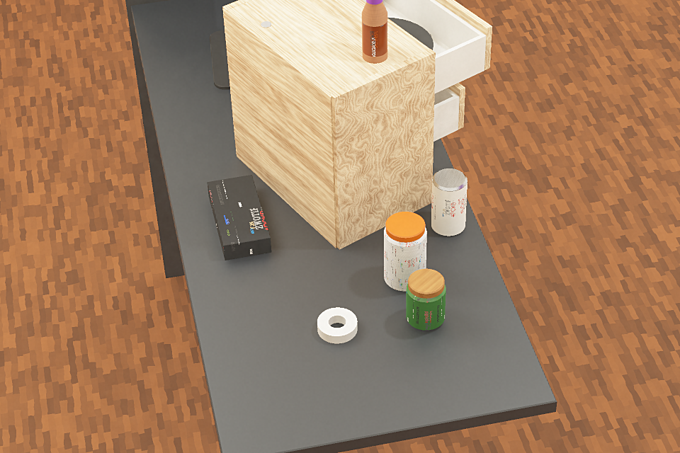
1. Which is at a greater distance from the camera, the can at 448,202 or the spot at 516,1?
The spot at 516,1 is more distant.
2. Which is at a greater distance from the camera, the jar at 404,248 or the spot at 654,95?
The spot at 654,95 is more distant.
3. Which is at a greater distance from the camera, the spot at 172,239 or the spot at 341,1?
The spot at 172,239 is more distant.
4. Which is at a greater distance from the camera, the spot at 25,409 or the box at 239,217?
The spot at 25,409 is more distant.
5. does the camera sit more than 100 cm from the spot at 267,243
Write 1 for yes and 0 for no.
1
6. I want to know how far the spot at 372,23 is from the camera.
About 254 cm.
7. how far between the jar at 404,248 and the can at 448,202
Around 18 cm.
